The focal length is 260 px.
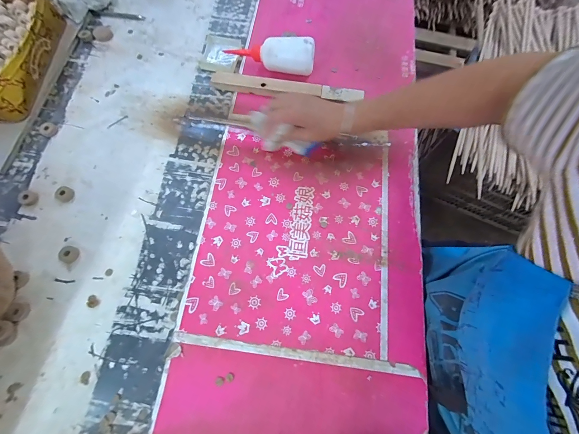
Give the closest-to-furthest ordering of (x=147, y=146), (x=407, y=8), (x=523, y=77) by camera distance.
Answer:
1. (x=523, y=77)
2. (x=147, y=146)
3. (x=407, y=8)

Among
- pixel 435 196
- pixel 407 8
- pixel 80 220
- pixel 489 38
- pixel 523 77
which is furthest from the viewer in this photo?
pixel 435 196

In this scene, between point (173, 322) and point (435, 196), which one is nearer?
point (173, 322)

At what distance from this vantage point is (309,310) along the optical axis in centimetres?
38.5

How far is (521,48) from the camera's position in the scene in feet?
2.714

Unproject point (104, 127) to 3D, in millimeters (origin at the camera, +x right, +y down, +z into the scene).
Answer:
(-341, -165, 481)

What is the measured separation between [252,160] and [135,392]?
380mm

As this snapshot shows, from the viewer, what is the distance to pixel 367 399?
0.347 m

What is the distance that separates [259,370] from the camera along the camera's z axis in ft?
1.173

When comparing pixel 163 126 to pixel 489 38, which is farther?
pixel 489 38

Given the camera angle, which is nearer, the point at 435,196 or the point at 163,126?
the point at 163,126

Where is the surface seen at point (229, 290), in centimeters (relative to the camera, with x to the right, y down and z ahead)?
(-9.1, 11.1, 39.1)

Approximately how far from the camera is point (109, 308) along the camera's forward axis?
38.1cm

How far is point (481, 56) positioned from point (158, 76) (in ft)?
3.280

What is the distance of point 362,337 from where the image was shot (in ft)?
1.221

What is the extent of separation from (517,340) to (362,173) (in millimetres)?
309

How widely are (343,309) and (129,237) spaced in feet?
1.156

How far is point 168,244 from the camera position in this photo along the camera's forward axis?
1.361 feet

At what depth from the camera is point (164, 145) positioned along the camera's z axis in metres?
0.471

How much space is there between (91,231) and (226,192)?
0.222m

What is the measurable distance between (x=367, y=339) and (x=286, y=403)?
0.454 feet

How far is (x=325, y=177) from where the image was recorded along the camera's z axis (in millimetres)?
456

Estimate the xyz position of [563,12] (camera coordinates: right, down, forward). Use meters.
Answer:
(0.869, -0.651, 0.828)
